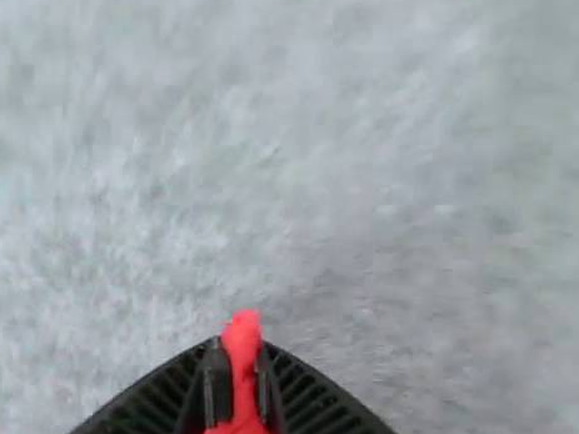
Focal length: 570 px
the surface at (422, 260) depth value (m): 0.21
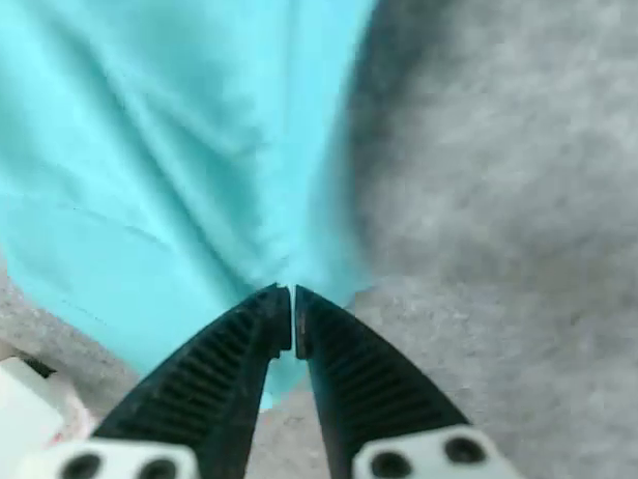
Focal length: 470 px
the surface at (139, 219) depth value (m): 0.15
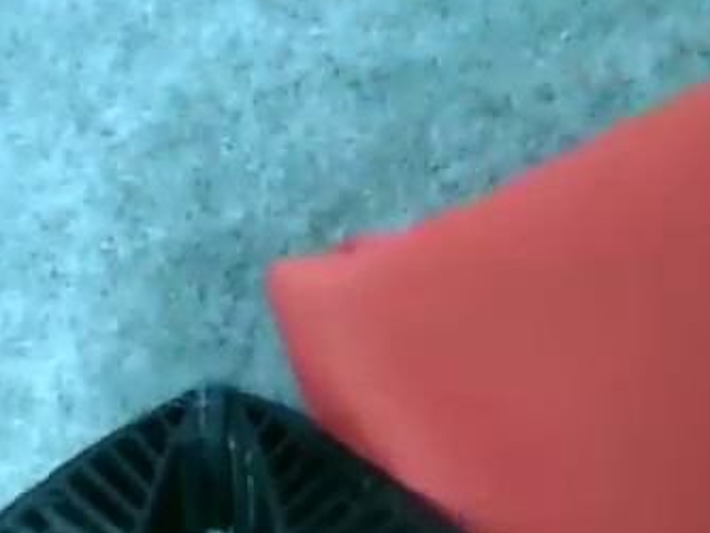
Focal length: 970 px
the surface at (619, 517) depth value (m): 0.12
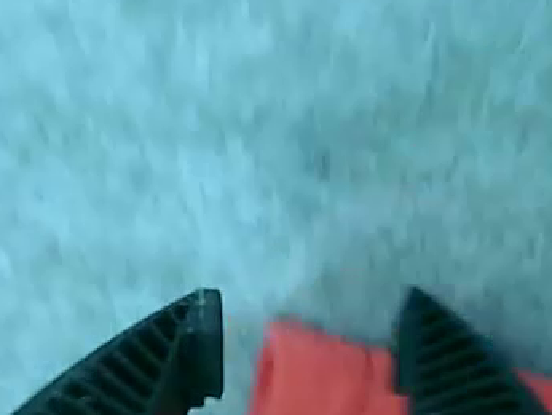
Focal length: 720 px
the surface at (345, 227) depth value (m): 0.16
